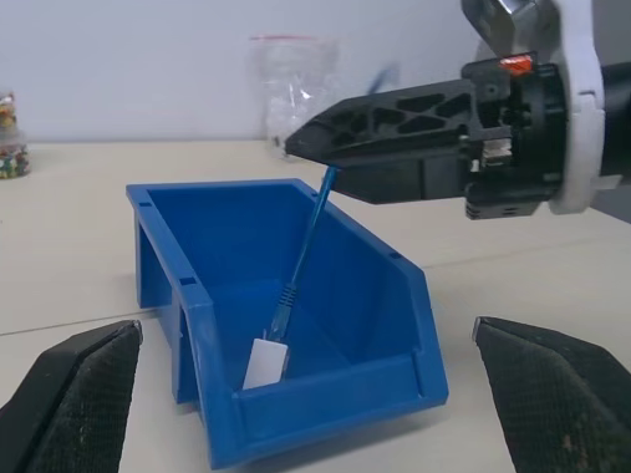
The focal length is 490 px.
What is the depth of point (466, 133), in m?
0.18
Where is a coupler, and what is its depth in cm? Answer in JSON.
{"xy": [268, 361], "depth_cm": 26.6}
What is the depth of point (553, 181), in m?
0.18
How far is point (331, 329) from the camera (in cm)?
31.2
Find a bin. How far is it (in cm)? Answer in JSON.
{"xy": [371, 283], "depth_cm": 27.0}
